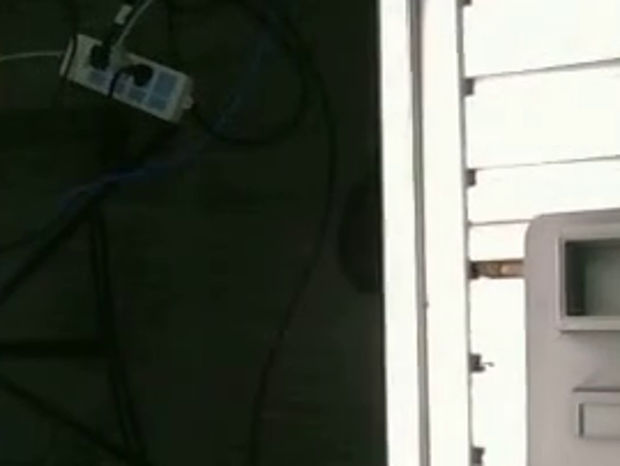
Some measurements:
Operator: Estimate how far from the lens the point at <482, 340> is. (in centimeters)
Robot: 35.9
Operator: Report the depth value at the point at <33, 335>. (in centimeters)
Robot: 125.9
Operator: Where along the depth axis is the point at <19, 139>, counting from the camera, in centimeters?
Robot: 130.0
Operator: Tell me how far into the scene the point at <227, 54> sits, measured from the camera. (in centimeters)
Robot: 122.5
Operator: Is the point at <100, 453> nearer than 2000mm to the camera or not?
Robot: Yes
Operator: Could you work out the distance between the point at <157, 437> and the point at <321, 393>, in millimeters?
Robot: 237
